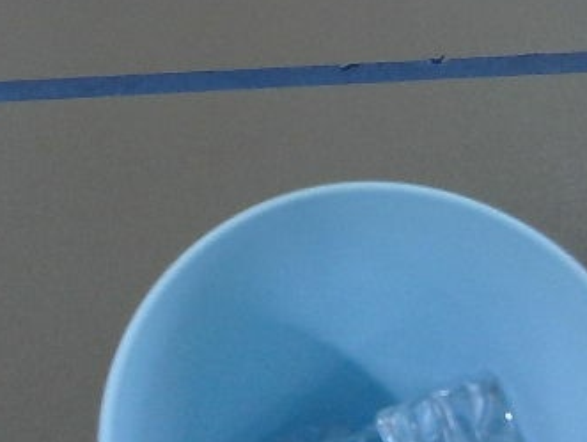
Judging by eye, pixel (500, 68) is 0.274m from the camera.
Of pixel (522, 206) and pixel (476, 295), the camera is farther from pixel (522, 206).
The distance from the camera to pixel (485, 0) is 0.295m.
Pixel (96, 245) sits 0.234m from the camera.
The 3D distance between pixel (485, 0) and pixel (500, 68) comes to 0.036m.
Of the two, pixel (78, 276) and pixel (268, 29), the one nearest the camera is pixel (78, 276).
The segment joining pixel (96, 245) and pixel (476, 295) has a length of 0.120m.
The distance separating pixel (522, 206) and pixel (268, 29) is roughly 0.109m.
